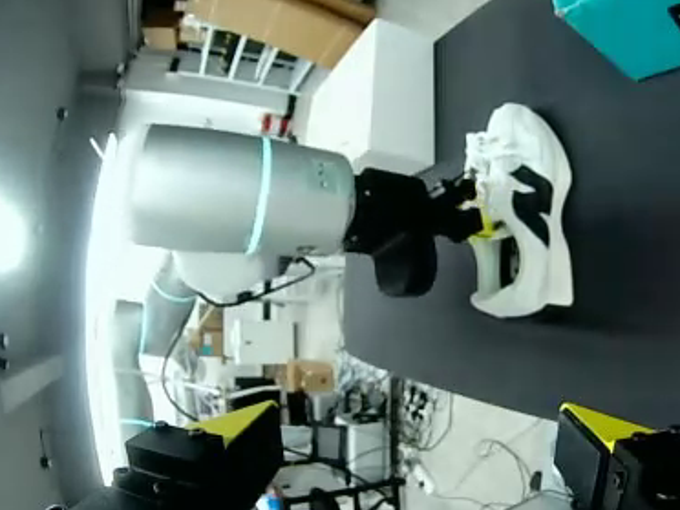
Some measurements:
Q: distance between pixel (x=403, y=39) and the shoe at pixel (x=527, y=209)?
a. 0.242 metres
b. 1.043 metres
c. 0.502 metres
c. 0.502 metres
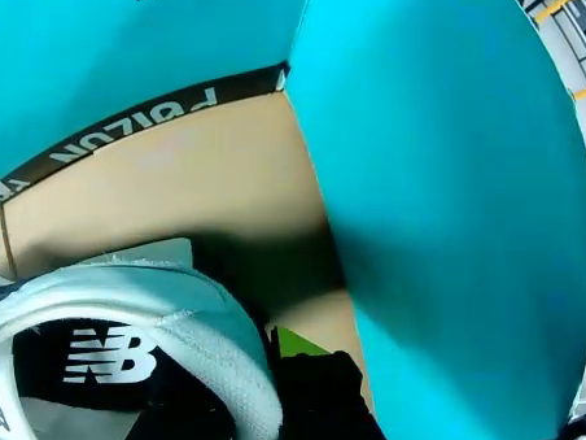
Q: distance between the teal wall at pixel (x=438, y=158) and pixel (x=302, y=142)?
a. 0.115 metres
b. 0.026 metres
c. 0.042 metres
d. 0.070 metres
a. 0.115 metres
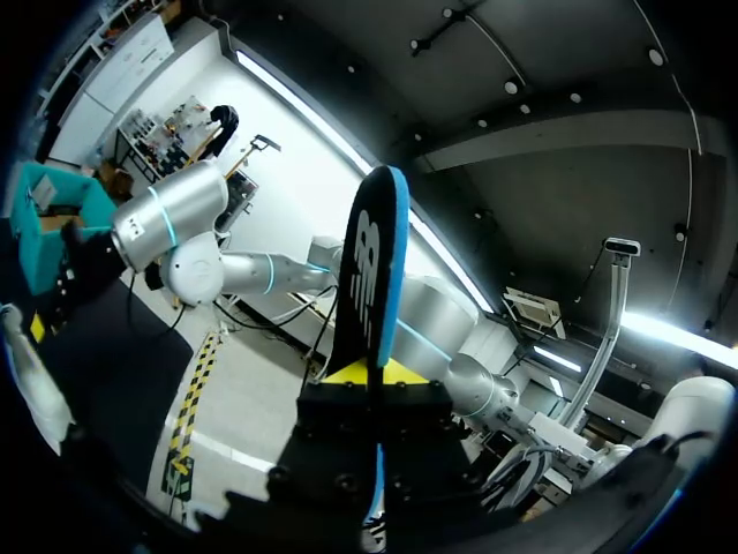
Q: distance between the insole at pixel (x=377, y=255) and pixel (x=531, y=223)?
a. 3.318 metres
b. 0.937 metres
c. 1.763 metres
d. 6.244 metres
a. 3.318 metres
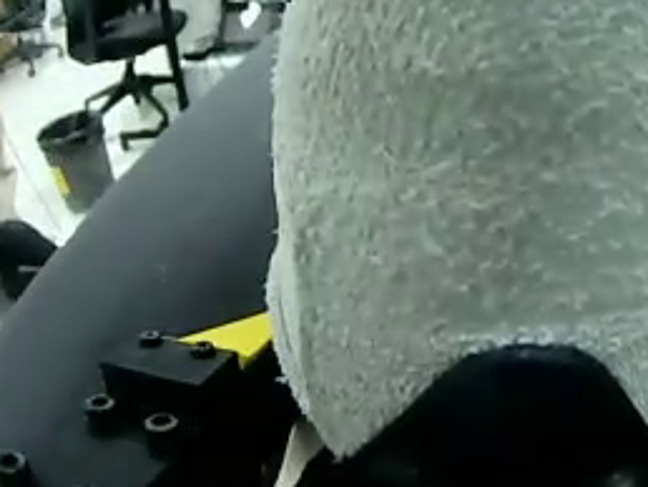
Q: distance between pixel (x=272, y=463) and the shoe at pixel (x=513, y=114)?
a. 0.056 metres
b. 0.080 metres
b. 0.080 metres
